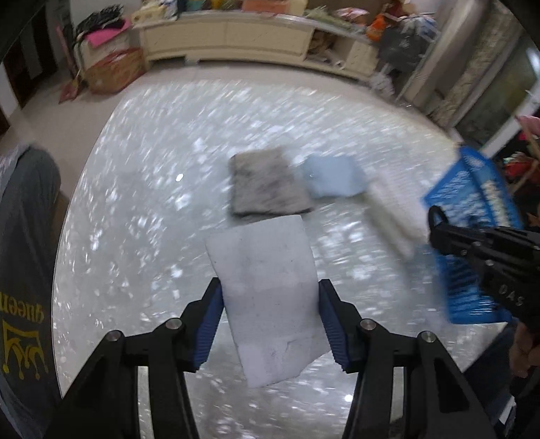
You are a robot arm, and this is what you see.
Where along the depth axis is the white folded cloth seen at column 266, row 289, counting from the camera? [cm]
9.6 cm

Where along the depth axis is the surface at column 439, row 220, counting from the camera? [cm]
14.5 cm

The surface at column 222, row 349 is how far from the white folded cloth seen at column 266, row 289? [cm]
12.5 cm

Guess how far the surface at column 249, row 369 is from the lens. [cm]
9.9 cm

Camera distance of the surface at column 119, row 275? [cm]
18.1 cm

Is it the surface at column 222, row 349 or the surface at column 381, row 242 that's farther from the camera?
the surface at column 381, row 242

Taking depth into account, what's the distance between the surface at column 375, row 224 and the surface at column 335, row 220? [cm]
6.2 cm

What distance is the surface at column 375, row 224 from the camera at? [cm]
26.4 cm

